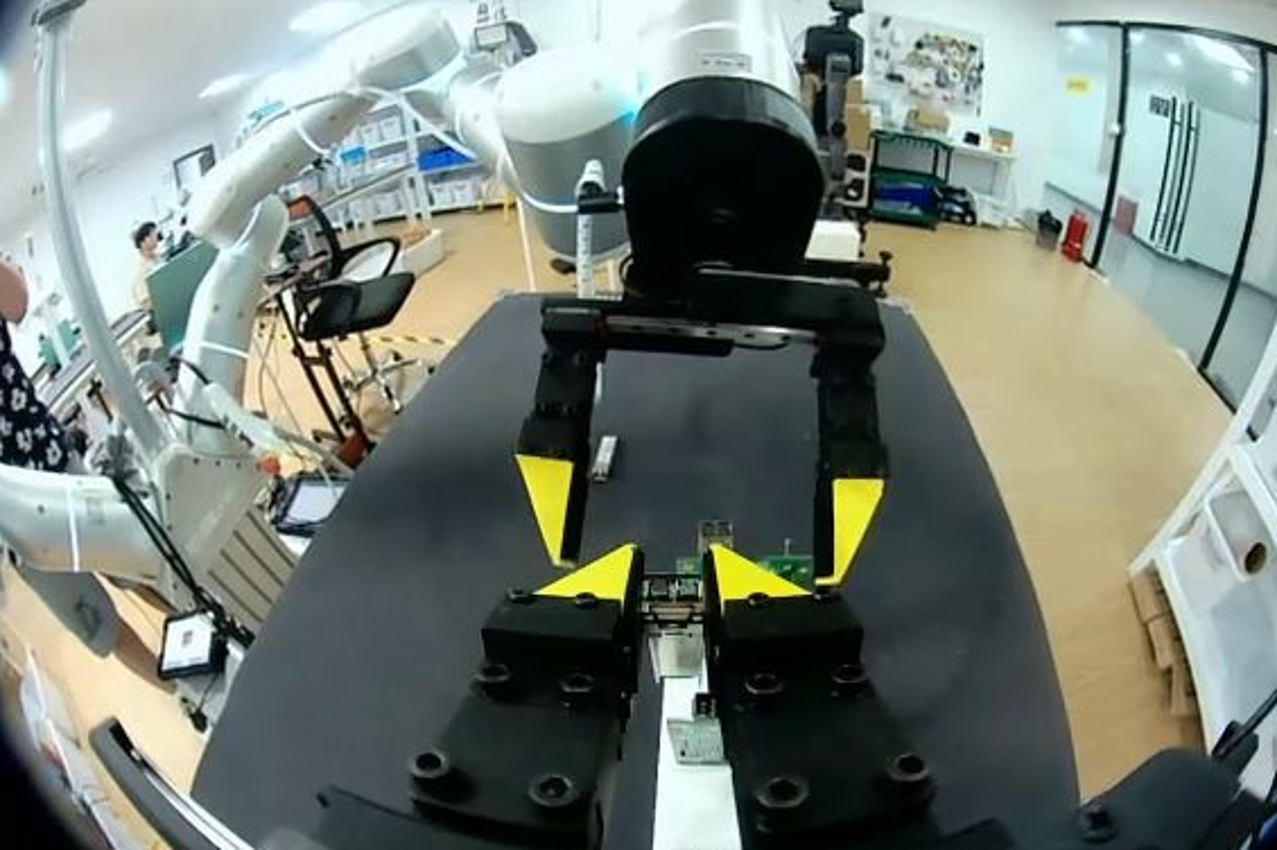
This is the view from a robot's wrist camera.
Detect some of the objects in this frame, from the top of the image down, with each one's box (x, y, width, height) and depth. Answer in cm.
- cardboard box: [845, 104, 27, 50]; 272.4 cm
- cardboard box: [906, 106, 46, 30]; 318.7 cm
- black office chair: [289, 197, 131, 214]; 137.8 cm
- red fire extinguisher: [1062, 210, 27, 52]; 294.7 cm

